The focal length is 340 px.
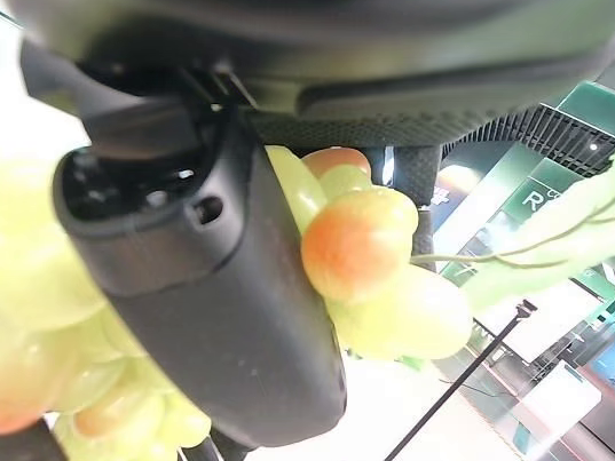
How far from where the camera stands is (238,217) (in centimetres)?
5.6

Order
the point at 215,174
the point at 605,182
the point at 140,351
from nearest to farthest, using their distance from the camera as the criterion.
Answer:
1. the point at 215,174
2. the point at 140,351
3. the point at 605,182

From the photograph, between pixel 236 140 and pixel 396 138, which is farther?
pixel 396 138

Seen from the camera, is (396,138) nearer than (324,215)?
No

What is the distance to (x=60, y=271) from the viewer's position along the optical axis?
6.8cm

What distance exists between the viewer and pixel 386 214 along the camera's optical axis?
0.064 metres

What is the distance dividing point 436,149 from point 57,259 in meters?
0.105

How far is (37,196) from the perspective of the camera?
0.252 feet

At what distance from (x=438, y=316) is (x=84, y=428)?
9.5 centimetres

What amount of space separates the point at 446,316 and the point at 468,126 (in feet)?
0.137

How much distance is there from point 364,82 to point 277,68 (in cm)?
1.3

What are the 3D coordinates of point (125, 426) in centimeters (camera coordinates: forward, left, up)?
(9.5, 4.9, -5.3)

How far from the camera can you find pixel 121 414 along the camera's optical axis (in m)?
0.091

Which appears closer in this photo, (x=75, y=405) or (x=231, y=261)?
(x=231, y=261)

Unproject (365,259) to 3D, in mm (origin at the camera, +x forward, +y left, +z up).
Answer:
(62, -11, -5)

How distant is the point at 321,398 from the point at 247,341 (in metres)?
0.030

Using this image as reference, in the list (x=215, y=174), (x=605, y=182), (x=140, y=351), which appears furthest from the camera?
(x=605, y=182)

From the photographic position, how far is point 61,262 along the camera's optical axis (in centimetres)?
6.9

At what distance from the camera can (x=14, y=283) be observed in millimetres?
70

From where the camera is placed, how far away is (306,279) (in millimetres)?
71

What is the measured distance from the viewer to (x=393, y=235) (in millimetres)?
62

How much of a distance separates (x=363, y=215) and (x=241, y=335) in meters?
0.032

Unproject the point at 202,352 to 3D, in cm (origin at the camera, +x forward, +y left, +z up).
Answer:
(6.6, 2.0, -2.3)
